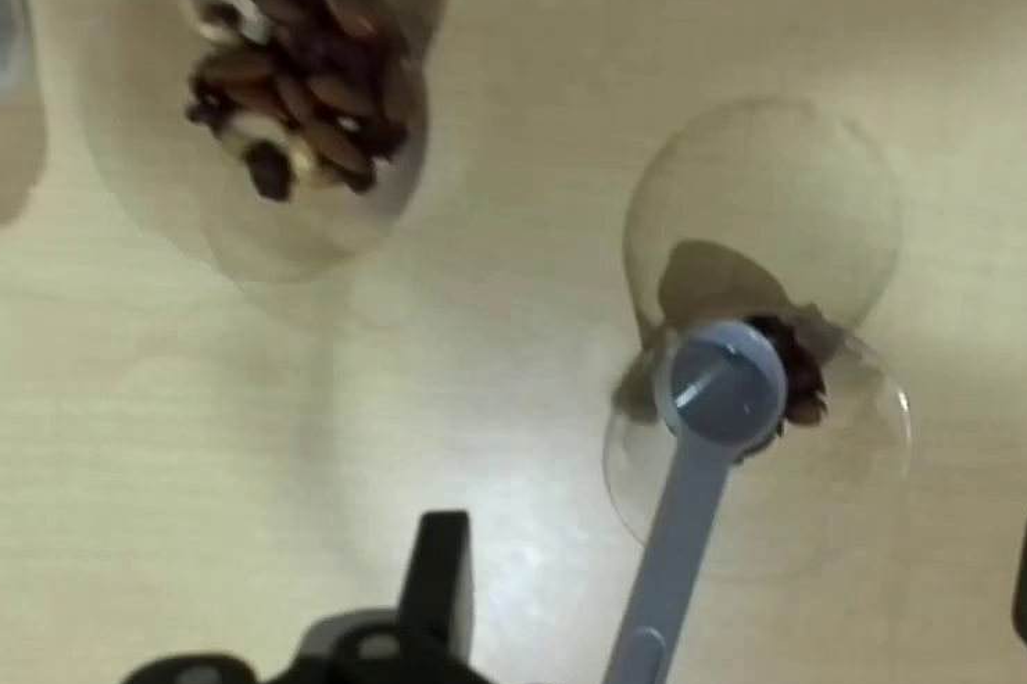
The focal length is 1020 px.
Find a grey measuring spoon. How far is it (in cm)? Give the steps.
Position in the image: (669, 558)
Edges: (668, 673), (730, 321)
Apparent span = sqrt((730 - 668)**2 + (673 - 321)**2) = 357 px
Actual span ~ 11.2 cm
Distance = focal length * actual span / apparent span = 1020 * 11.2 / 357 = 32.0 cm
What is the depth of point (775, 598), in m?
0.397
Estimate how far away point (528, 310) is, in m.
0.349
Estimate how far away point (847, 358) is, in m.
0.354
